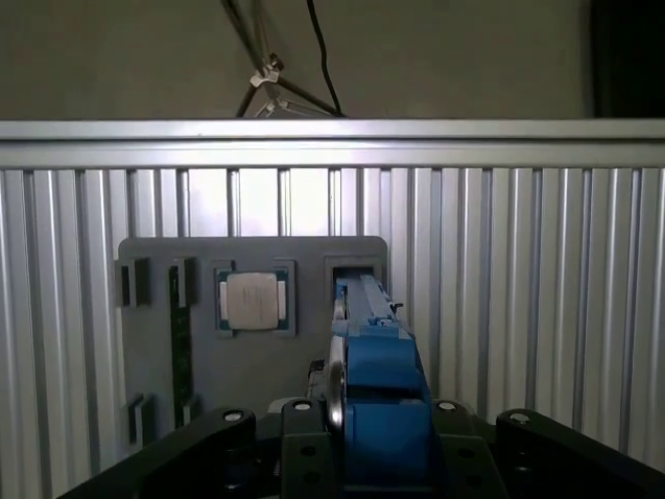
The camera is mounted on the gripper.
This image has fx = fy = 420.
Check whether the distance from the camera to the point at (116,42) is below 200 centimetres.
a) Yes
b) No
a)
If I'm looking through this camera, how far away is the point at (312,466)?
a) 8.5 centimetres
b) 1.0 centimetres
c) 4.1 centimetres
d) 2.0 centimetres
a)
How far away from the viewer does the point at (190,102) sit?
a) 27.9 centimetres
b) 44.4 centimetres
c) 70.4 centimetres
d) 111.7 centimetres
d)
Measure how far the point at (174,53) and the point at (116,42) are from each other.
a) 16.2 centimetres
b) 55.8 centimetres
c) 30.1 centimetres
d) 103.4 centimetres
a)
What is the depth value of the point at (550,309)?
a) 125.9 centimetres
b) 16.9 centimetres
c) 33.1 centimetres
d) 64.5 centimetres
c)
